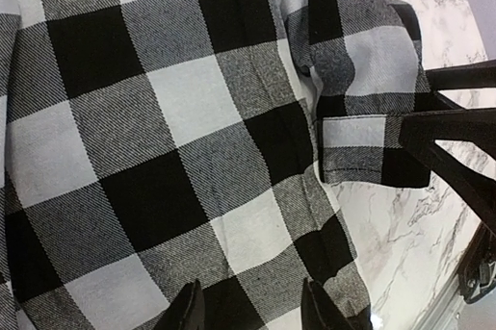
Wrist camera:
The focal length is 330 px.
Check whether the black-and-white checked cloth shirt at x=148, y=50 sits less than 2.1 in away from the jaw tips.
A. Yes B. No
B. No
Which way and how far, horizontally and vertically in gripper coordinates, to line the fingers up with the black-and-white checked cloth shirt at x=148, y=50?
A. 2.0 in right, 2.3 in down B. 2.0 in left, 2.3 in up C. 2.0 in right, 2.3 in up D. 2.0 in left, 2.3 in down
B. 2.0 in left, 2.3 in up
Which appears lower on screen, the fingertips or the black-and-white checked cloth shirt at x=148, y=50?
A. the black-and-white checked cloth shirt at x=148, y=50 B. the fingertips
B. the fingertips
